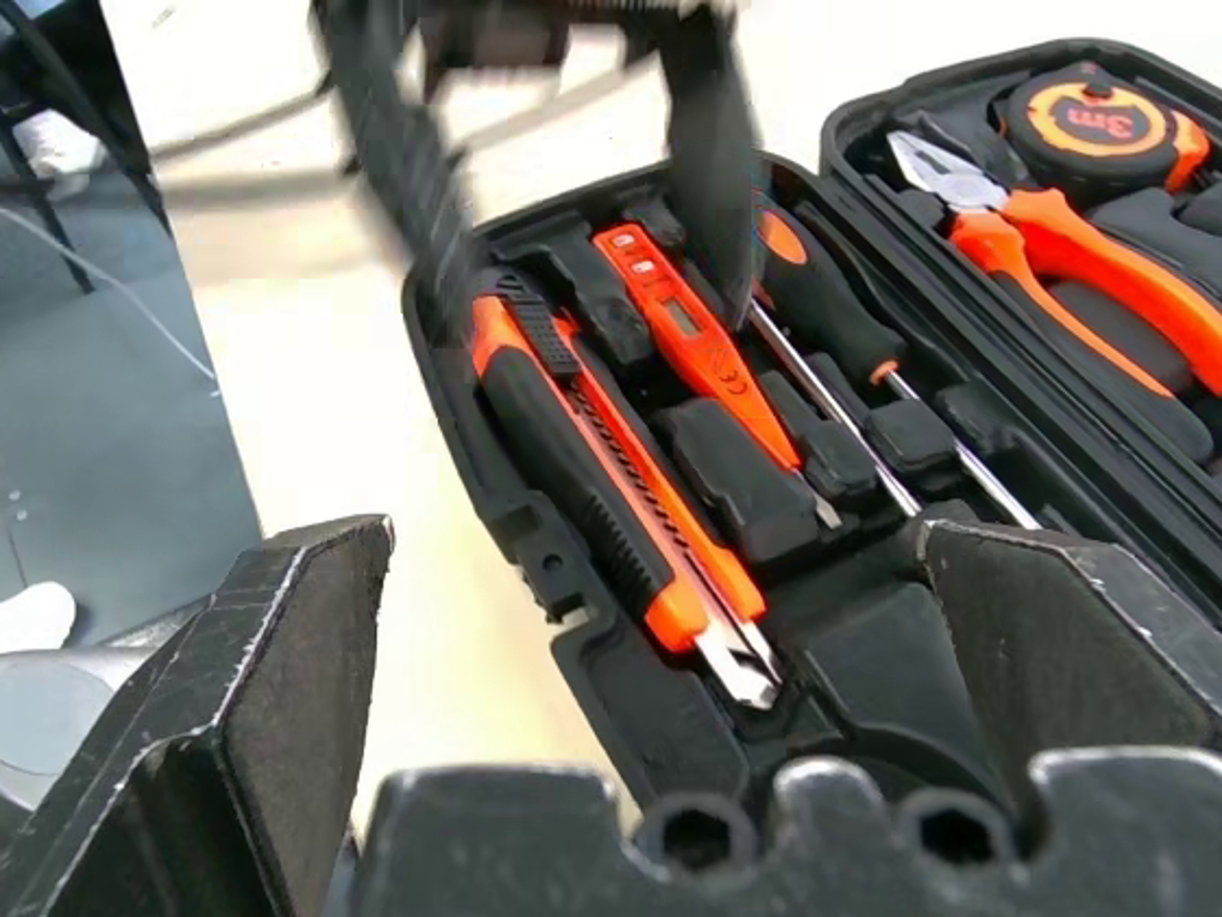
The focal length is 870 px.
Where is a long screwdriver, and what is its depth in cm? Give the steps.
Pixel: (571, 430)
Opposite edges: (577, 527), (659, 466)
Span in pixels = sqrt((659 - 577)^2 + (527 - 466)^2) = 102 px
True span: about 2.7 cm
Distance from the camera = focal length * true span / span in pixels = 870 * 2.7 / 102 = 23.0 cm
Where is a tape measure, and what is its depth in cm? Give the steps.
Pixel: (1094, 140)
Opposite edges: (1015, 93), (1180, 187)
Span in pixels = sqrt((1180 - 1015)^2 + (187 - 93)^2) = 190 px
True span: about 6.3 cm
Distance from the camera = focal length * true span / span in pixels = 870 * 6.3 / 190 = 28.8 cm
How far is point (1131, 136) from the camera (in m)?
0.29
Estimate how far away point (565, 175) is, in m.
0.33
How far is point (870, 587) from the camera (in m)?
0.21
